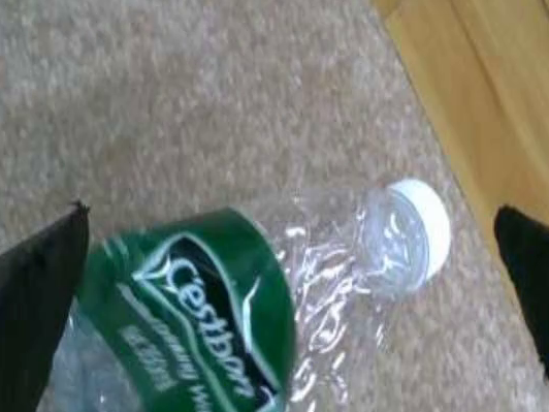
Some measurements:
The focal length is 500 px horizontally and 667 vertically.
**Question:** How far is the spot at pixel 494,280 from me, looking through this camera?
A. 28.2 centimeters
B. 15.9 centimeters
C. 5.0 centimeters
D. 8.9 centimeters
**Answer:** A

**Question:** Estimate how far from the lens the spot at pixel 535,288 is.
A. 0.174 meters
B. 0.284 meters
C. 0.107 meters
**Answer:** C

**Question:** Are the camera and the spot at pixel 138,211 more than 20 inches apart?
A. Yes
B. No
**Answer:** B

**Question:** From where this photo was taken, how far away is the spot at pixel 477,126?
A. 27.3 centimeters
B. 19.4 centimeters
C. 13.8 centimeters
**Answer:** A

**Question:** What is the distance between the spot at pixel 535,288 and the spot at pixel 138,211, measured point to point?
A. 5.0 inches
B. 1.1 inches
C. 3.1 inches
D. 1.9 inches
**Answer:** A

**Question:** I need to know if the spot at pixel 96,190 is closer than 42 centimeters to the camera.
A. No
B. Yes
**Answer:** B

